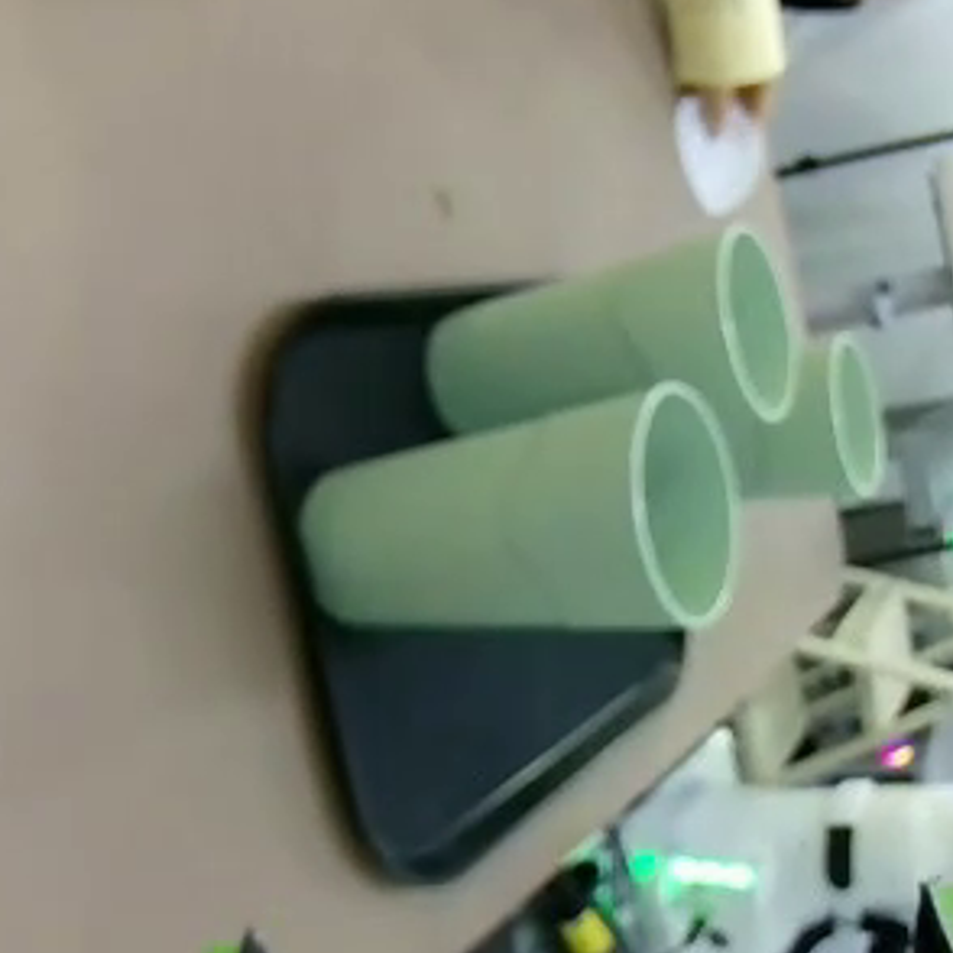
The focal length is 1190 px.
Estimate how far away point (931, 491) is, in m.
2.48
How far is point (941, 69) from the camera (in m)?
2.63
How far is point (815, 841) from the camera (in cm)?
96.2
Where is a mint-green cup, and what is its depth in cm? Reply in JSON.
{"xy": [588, 517], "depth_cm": 39.0}
